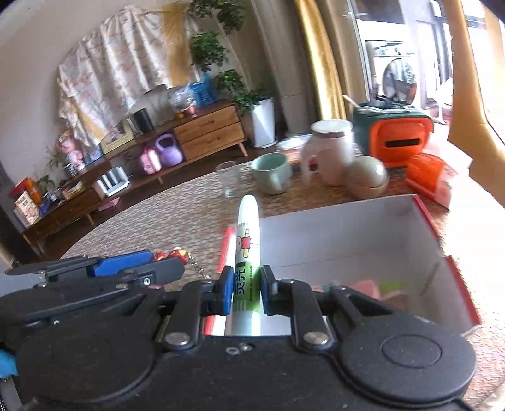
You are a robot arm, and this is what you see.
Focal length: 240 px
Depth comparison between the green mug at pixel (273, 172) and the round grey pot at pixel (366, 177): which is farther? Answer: The green mug.
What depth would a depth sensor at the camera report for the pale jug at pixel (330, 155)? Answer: 457 mm.
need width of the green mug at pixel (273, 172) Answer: 89 mm.
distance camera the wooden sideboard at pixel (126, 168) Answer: 1884 mm.
